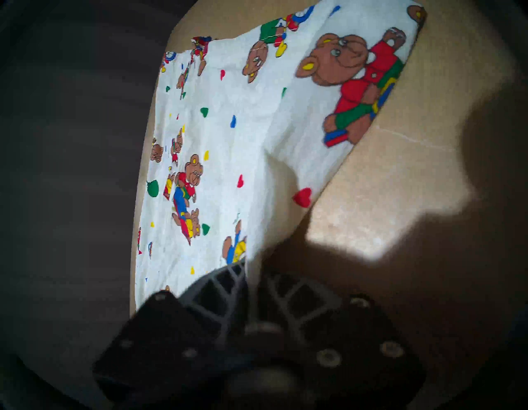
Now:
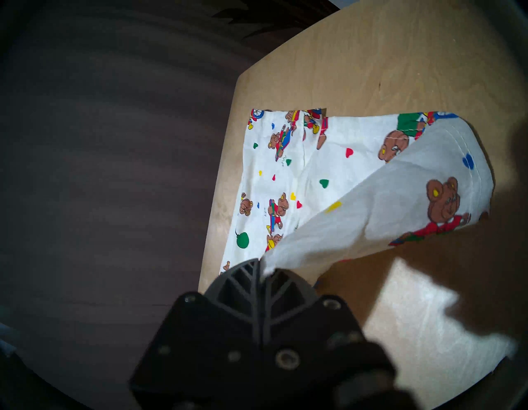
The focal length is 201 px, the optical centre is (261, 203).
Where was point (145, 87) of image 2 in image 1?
[90, 47]
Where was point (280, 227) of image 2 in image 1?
[176, 165]
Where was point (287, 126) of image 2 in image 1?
[190, 62]
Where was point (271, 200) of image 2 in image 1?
[173, 139]
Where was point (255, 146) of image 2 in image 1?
[167, 89]
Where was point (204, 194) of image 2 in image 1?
hidden
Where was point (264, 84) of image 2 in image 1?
[185, 30]
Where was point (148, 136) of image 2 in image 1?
[88, 96]
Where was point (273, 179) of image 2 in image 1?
[177, 118]
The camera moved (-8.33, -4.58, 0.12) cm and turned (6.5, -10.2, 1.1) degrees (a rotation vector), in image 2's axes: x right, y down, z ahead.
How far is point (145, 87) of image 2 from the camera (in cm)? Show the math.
Same point in image 1: (90, 47)
Lens distortion: too large to triangulate
Depth ≈ 78.3 cm
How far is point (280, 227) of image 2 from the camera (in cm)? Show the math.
Same point in image 1: (176, 165)
Lens distortion: small
With the camera's turn undone = (176, 165) rotated by (-6.5, 10.2, -1.1) degrees = (216, 191)
Parallax in x = 216 − 280 = -64 px
Pixels from centre = 216 − 261 = -45 px
Depth = (focal length × move right − pixels from centre × move ahead) ÷ parallax = (201 × (-8.33) − (-45) × 0.12) ÷ (-64) = (-1674.33 − (-5.4)) ÷ (-64) = -1668.93 ÷ (-64) = 26.1 cm
